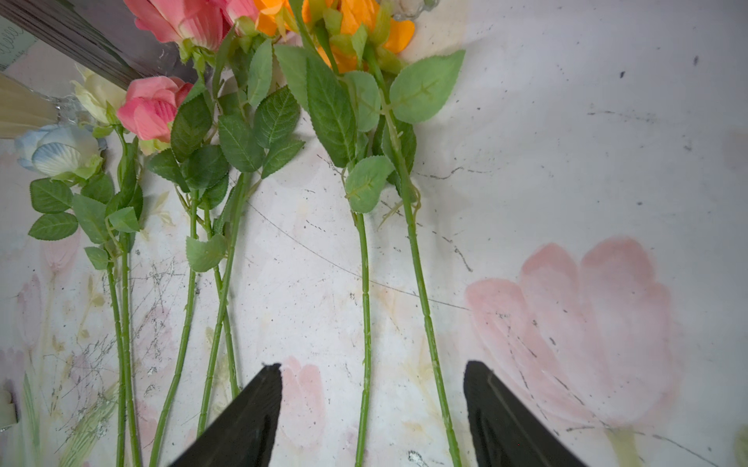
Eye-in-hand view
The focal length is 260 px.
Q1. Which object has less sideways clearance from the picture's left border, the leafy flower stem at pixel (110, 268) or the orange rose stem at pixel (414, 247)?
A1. the leafy flower stem

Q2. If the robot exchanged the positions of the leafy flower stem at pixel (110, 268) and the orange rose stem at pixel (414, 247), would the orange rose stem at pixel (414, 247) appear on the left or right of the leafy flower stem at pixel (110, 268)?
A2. left

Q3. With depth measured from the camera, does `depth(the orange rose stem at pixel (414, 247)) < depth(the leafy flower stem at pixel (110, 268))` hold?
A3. yes

